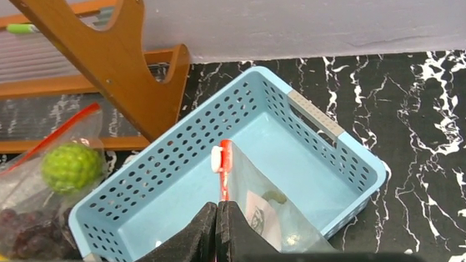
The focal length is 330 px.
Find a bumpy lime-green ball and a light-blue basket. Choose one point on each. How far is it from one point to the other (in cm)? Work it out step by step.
Bumpy lime-green ball: at (72, 166), depth ~ 43.4 cm
Light-blue basket: at (152, 198), depth ~ 45.1 cm
Offset in the image plane ~ 11.2 cm
Depth offset = 45.1 - 43.4 = 1.7 cm
Distance = sqrt(offset in the image plane**2 + depth offset**2) = sqrt(11.2**2 + 1.7**2) = 11.3 cm
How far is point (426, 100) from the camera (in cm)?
41.4
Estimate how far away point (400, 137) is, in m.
0.403
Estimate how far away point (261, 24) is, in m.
0.467
